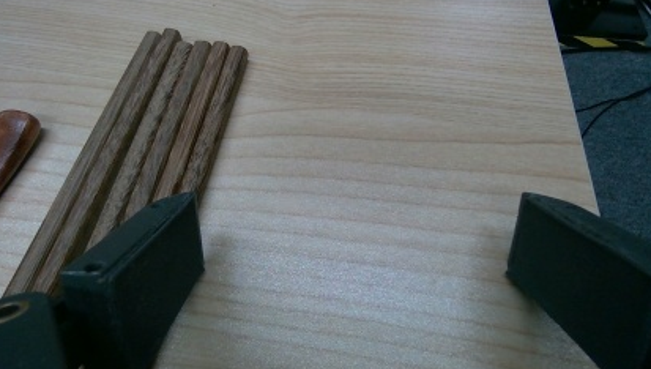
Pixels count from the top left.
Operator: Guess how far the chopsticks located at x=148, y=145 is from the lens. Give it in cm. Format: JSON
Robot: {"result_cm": 11.1}
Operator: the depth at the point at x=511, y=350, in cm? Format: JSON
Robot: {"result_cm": 8.9}
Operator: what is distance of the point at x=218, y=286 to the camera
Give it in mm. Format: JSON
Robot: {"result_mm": 96}
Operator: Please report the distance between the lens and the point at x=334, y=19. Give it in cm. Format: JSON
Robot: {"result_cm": 14.8}
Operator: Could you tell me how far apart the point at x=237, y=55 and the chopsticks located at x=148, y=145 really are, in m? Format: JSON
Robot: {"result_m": 0.047}
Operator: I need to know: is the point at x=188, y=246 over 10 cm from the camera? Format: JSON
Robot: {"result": false}
